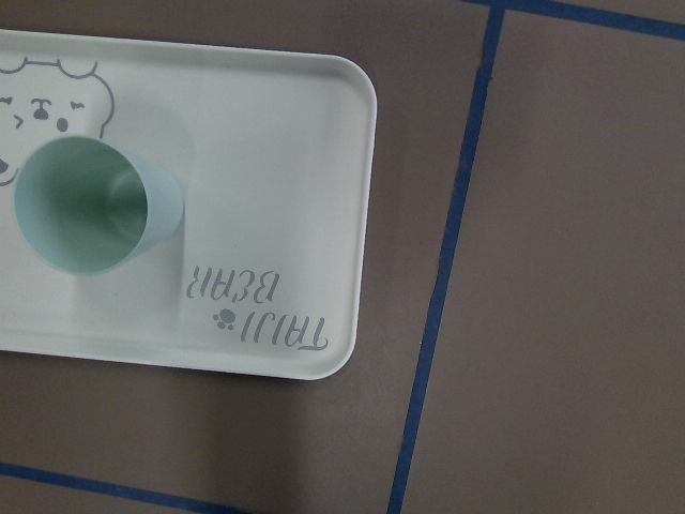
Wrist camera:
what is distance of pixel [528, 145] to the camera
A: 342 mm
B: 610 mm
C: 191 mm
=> A
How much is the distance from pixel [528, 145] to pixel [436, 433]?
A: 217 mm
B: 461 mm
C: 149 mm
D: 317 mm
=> A
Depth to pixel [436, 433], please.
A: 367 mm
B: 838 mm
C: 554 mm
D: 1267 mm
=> A
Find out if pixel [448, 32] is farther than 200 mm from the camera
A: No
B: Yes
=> B
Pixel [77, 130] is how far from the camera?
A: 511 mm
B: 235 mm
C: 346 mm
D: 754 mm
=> C
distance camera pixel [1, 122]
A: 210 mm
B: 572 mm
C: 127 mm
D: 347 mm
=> D
